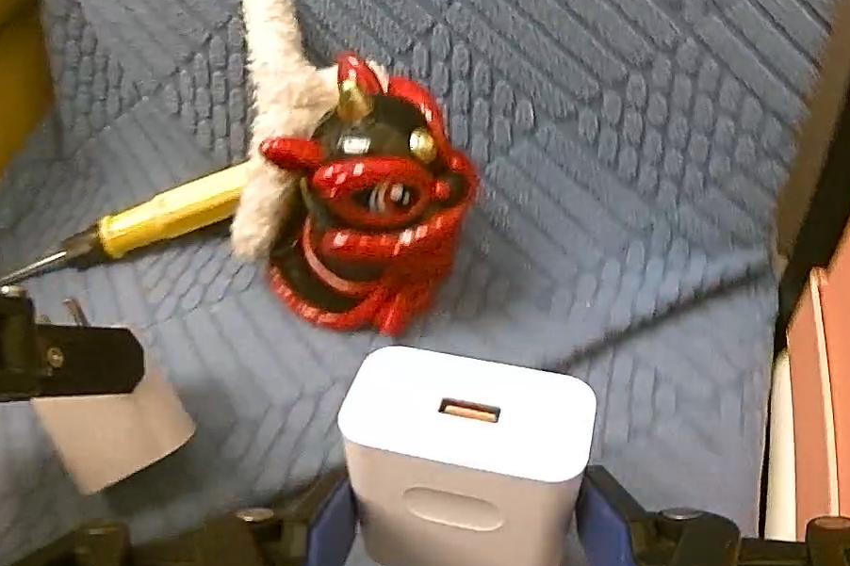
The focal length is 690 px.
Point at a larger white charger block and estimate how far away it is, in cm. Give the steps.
Location: (468, 459)
Endpoints: (345, 449), (577, 491)
Size in pixels = sqrt((577 - 345)^2 + (491 - 449)^2) = 236 px
Physical size ≈ 4.0 cm
Depth = focal length * physical size / size in pixels = 690 * 4.0 / 236 = 11.7 cm
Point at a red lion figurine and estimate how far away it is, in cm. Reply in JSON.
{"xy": [364, 250], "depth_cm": 23.4}
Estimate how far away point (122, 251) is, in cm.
29.5
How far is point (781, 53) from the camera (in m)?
0.20
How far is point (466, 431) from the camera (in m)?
0.12
